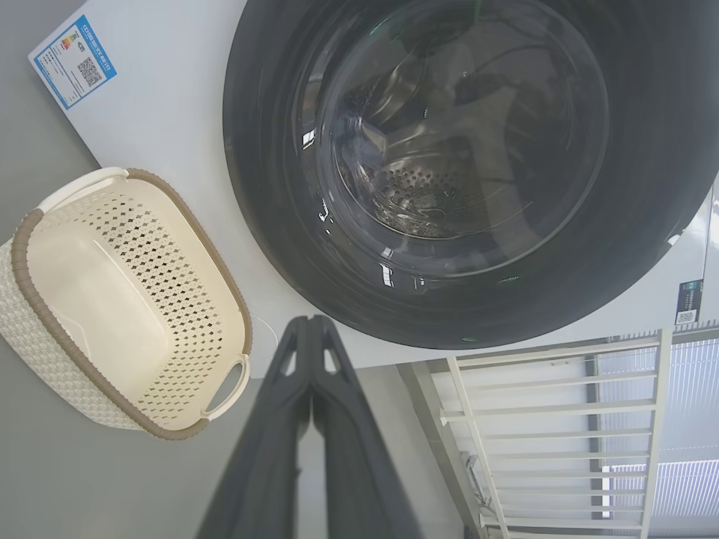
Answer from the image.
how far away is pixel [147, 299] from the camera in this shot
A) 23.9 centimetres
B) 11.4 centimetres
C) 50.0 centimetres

C) 50.0 centimetres

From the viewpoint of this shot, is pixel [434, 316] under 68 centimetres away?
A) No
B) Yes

B) Yes

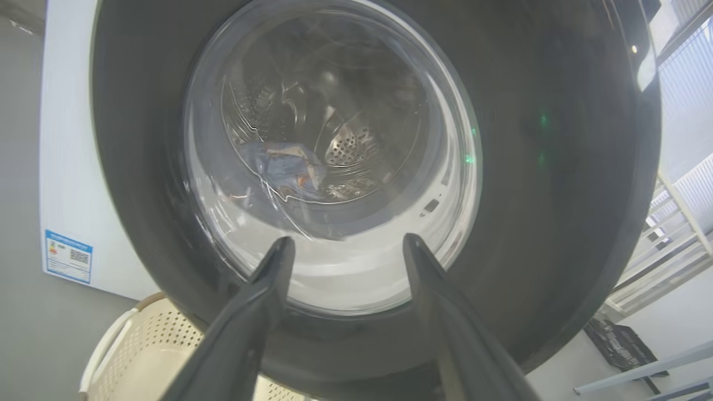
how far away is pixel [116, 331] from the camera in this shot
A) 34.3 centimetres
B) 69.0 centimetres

A) 34.3 centimetres

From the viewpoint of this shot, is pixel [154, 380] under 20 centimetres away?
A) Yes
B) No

B) No

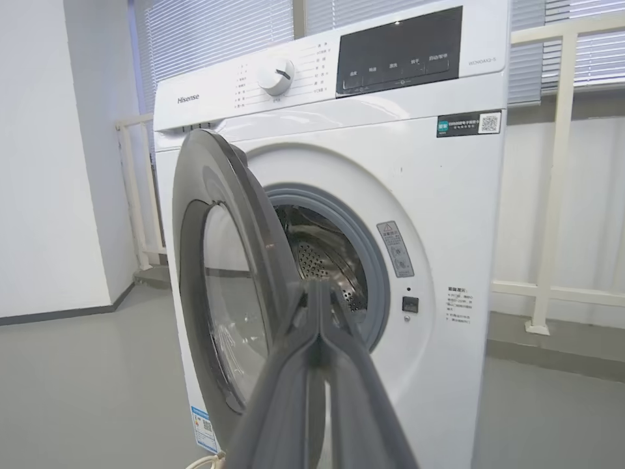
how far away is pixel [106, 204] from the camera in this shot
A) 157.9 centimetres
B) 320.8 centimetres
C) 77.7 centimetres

A) 157.9 centimetres

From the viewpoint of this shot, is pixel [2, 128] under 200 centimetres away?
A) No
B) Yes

B) Yes

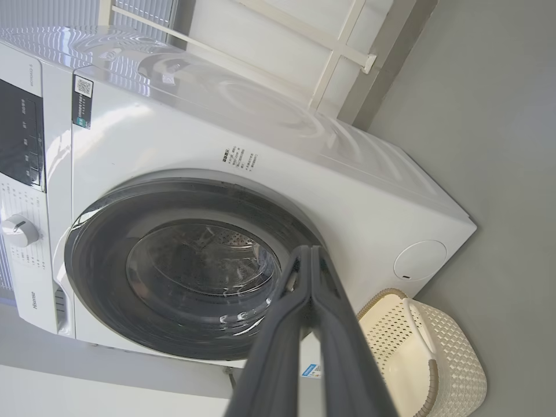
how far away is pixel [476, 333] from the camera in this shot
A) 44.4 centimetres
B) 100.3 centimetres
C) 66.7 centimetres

A) 44.4 centimetres

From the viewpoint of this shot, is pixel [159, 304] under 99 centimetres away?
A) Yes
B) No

A) Yes

